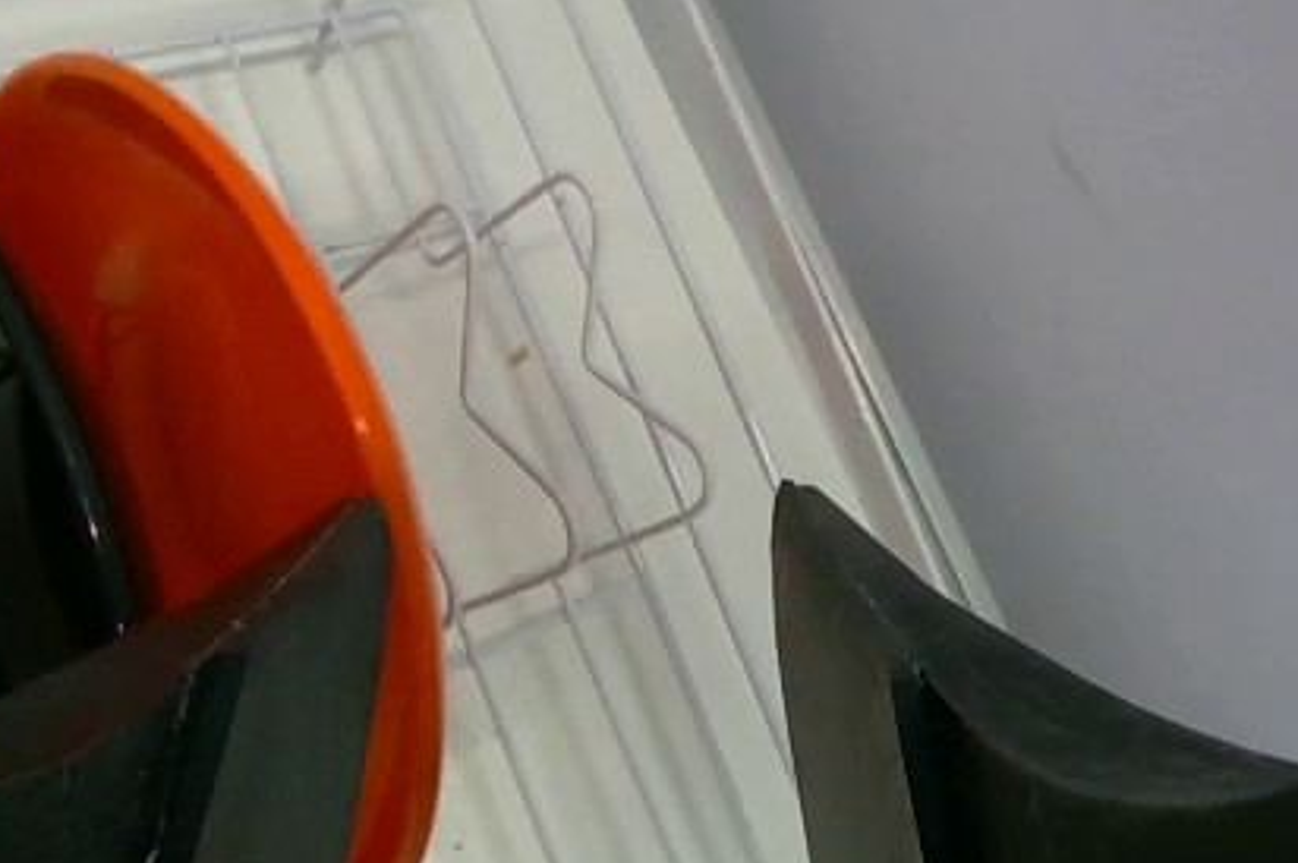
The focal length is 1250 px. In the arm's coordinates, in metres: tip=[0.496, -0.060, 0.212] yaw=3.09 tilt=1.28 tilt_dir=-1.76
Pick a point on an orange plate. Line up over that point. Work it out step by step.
Orange plate: pixel (193, 322)
Where the gripper would land: (299, 683)
Error right in the picture ≈ -0.045 m
Error up in the picture ≈ 0.030 m
Picture right, in the arm's axes = (cos(yaw), sin(yaw)) = (cos(3.09), sin(3.09)) = (-0.999, 0.052)
Picture up, in the arm's axes = (-sin(yaw), cos(yaw)) = (-0.052, -0.999)
Move = error right * picture right + error up * picture up = -0.045 * (-0.999, 0.052) + 0.030 * (-0.052, -0.999) = (0.043, -0.032) m
Target = tip + move = (0.496, -0.060) + (0.043, -0.032) = (0.539, -0.092) m
Length of the move = sqrt(0.043^2 + (-0.032)^2) = 0.054 m
Lined up before moving (within 0.02 m)? 0.054 >= 0.02, so no
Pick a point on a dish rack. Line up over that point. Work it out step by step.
Dish rack: pixel (474, 39)
Where the gripper would land: (299, 683)
Error right in the picture ≈ 0.034 m
Error up in the picture ≈ 0.191 m
Picture right, in the arm's axes = (cos(yaw), sin(yaw)) = (cos(3.09), sin(3.09)) = (-0.999, 0.052)
Picture up, in the arm's axes = (-sin(yaw), cos(yaw)) = (-0.052, -0.999)
Move = error right * picture right + error up * picture up = 0.034 * (-0.999, 0.052) + 0.191 * (-0.052, -0.999) = (-0.044, -0.189) m
Target = tip + move = (0.496, -0.060) + (-0.044, -0.189) = (0.452, -0.249) m
Length of the move = sqrt((-0.044)^2 + (-0.189)^2) = 0.194 m
Lined up before moving (within 0.02 m)? 0.194 >= 0.02, so no
